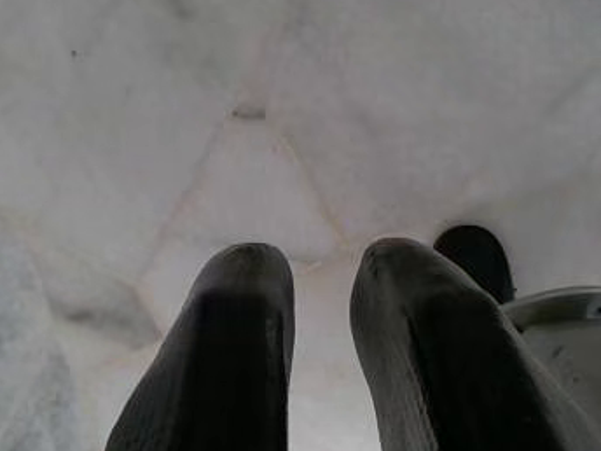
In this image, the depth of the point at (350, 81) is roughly 26.7 in.
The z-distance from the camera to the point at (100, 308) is 28.3 in.
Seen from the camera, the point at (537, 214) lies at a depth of 25.9 in.
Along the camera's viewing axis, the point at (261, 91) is 27.2 in out.
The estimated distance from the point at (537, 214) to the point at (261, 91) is 11.1 in.
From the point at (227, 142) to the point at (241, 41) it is 3.9 in.
